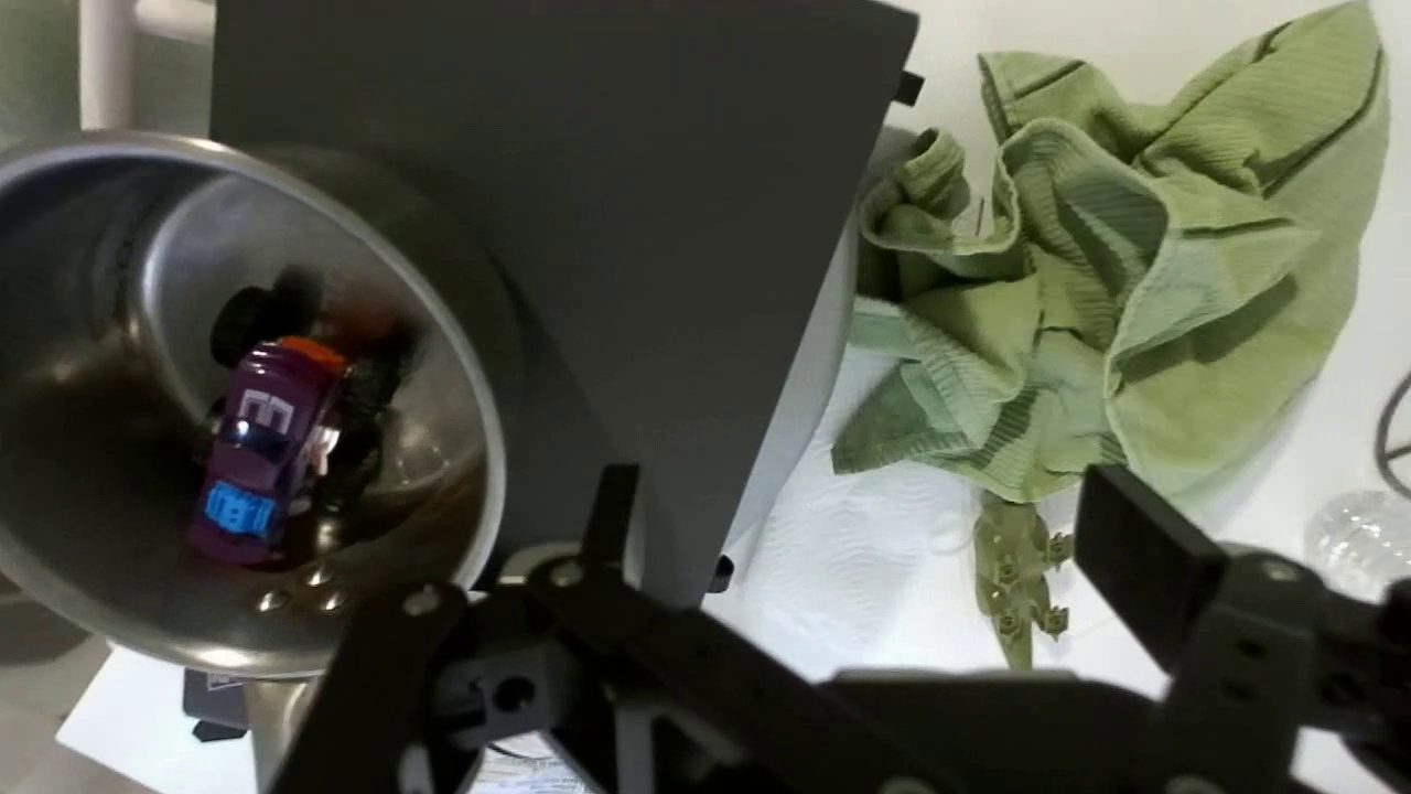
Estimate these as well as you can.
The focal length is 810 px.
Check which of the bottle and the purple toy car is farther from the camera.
The bottle
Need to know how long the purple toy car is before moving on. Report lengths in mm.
Approximately 78 millimetres
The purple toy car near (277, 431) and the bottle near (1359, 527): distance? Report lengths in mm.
Approximately 625 millimetres
